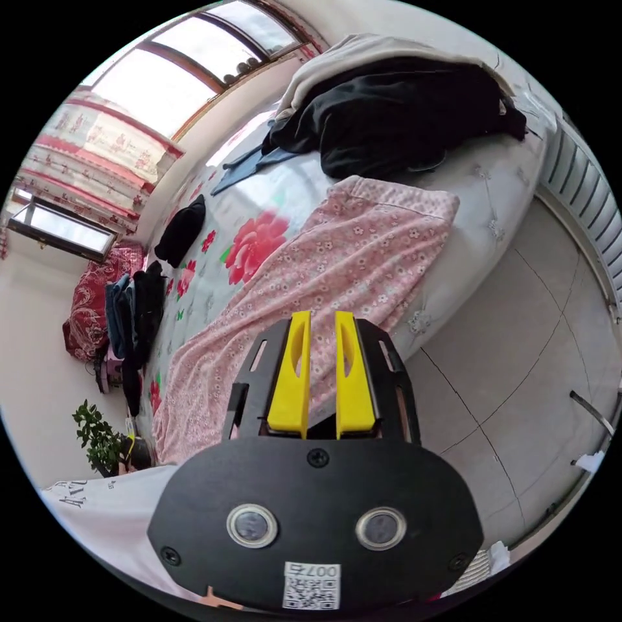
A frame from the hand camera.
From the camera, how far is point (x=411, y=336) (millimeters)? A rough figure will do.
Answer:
193
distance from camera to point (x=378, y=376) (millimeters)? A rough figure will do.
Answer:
74
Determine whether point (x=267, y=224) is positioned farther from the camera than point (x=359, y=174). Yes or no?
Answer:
yes
